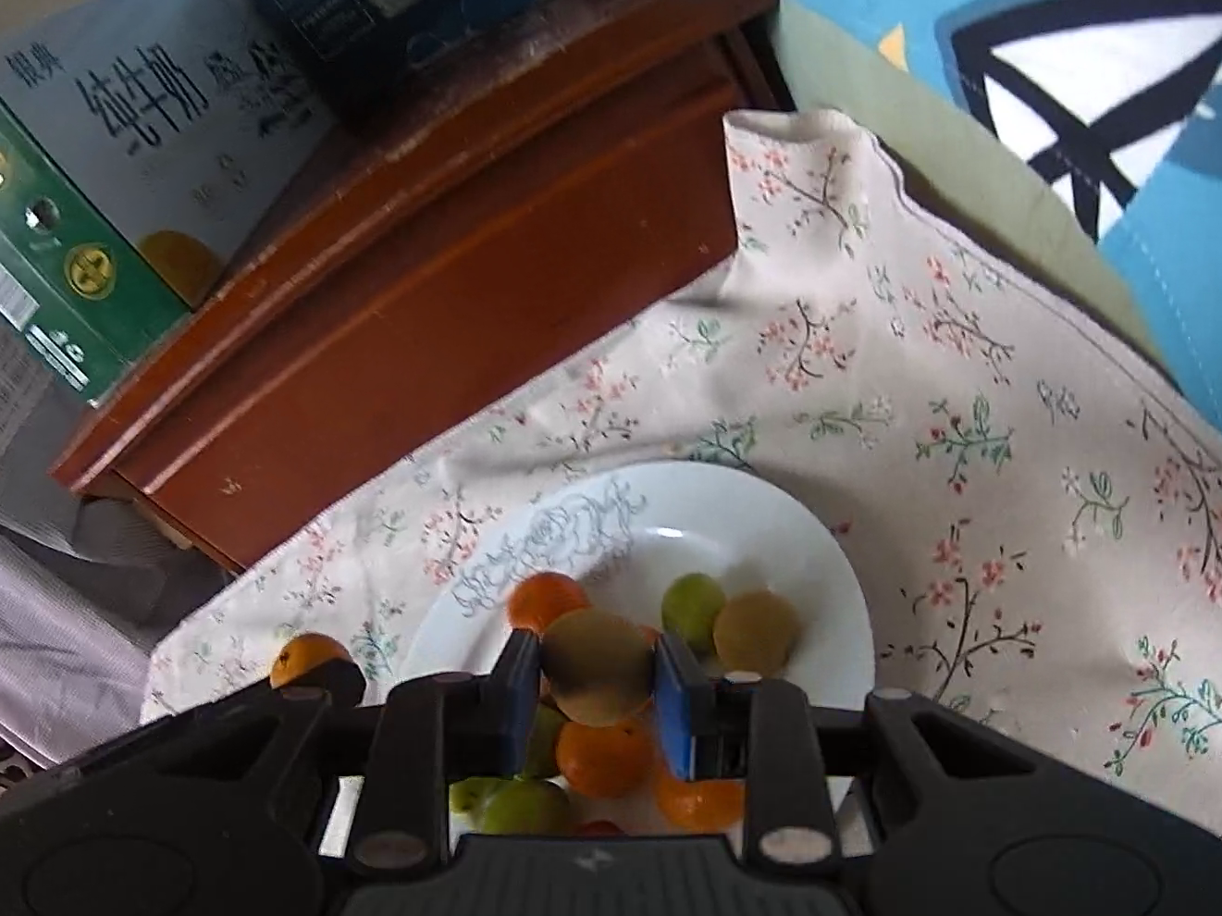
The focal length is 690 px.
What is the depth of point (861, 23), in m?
0.176
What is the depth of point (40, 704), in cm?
52.0
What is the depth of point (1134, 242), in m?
0.109
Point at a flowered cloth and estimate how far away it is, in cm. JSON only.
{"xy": [1071, 563], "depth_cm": 18.8}
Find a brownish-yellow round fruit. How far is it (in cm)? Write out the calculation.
Location: (758, 629)
Opposite edges: (713, 633), (799, 633)
Size in the image = 799 - 713 = 86 px
Real size ≈ 2.9 cm
Depth = focal length · real size / size in the image = 690 · 2.9 / 86 = 23.3 cm
